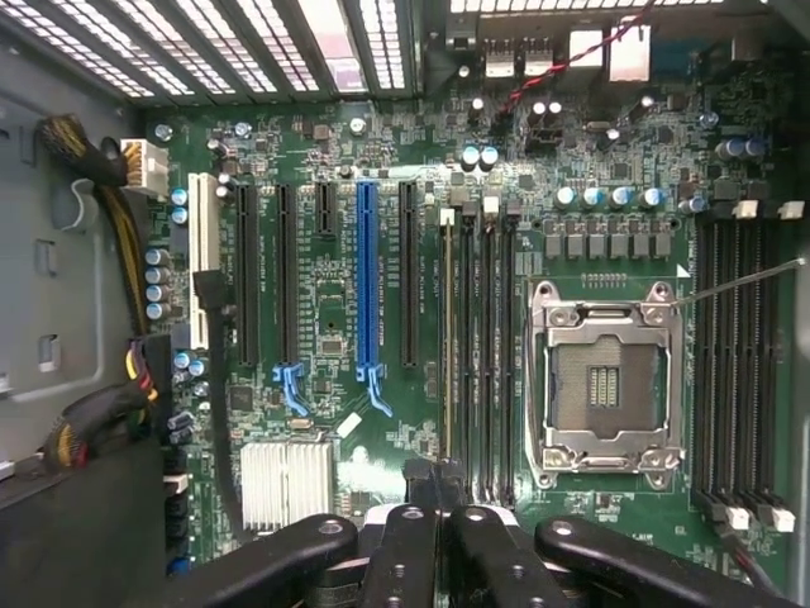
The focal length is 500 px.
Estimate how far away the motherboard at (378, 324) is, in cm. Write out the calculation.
Actual size ≈ 32.0 cm
Edges: (153, 324), (789, 324)
Size in the image = 789 − 153 = 636 px
Depth = focal length × actual size ÷ size in the image = 500 × 32.0 ÷ 636 = 25.2 cm
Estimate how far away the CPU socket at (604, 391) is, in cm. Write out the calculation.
Actual size ≈ 8.4 cm
Edges: (604, 302), (604, 471)
Size in the image = 471 − 302 = 169 px
Depth = focal length × actual size ÷ size in the image = 500 × 8.4 ÷ 169 = 24.9 cm
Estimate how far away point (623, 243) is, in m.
0.238
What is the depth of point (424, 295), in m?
0.251
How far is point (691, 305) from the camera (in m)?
0.244
